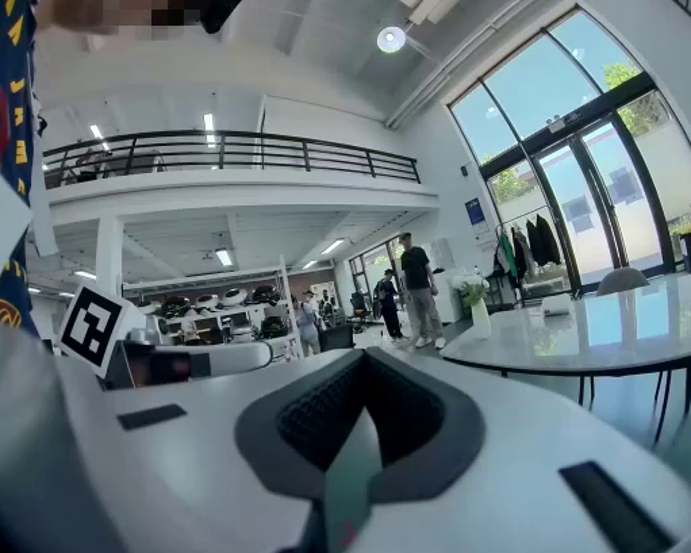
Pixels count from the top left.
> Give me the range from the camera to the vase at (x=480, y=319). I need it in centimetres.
around 83.4 cm
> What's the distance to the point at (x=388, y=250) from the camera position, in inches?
around 230.1 in
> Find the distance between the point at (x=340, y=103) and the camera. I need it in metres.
around 3.603 m
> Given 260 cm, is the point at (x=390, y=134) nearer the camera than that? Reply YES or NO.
NO
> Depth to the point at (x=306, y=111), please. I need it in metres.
around 3.405 m
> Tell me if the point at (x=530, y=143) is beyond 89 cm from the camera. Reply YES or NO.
YES
